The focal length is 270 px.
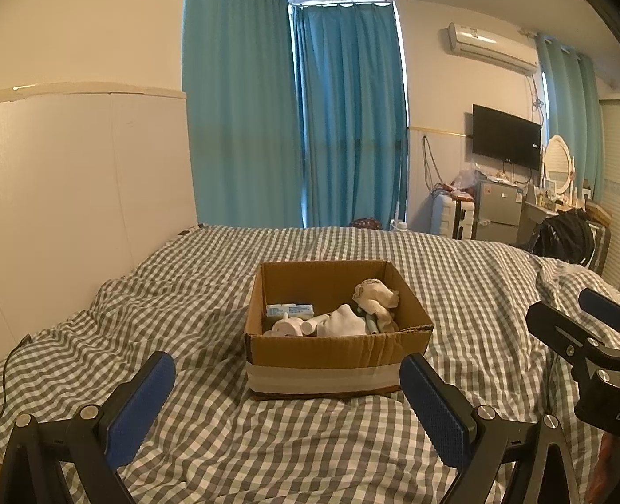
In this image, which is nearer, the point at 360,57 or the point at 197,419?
the point at 197,419

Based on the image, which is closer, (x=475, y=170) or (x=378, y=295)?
(x=378, y=295)

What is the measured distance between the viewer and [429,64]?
5.892 feet

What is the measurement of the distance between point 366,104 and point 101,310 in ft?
7.877

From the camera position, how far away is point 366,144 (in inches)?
89.58

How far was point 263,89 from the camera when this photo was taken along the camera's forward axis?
146.3 centimetres

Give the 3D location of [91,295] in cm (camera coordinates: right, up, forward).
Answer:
(-49.1, -8.7, 46.7)

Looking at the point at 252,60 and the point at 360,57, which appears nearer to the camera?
the point at 252,60

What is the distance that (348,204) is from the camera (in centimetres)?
248.2

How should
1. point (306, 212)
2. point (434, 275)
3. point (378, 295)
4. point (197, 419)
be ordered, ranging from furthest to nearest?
point (306, 212)
point (434, 275)
point (378, 295)
point (197, 419)

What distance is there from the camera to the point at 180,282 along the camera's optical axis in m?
0.552

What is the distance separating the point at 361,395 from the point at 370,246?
1.467 feet

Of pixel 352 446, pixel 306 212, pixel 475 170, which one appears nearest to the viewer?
pixel 352 446

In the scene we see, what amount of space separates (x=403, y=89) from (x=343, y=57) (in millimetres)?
601

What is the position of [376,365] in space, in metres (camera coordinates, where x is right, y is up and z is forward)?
(0.077, -0.127, 0.284)

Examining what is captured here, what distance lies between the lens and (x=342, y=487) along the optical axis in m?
0.166

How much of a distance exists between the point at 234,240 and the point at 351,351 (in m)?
0.608

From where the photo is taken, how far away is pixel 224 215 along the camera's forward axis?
119.1 centimetres

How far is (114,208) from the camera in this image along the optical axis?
21.13 inches

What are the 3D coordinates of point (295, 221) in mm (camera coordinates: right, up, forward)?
(-116, 254, 2259)

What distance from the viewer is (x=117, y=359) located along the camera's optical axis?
1.155 ft

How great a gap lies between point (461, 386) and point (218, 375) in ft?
1.120

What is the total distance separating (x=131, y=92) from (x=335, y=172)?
201.3 centimetres
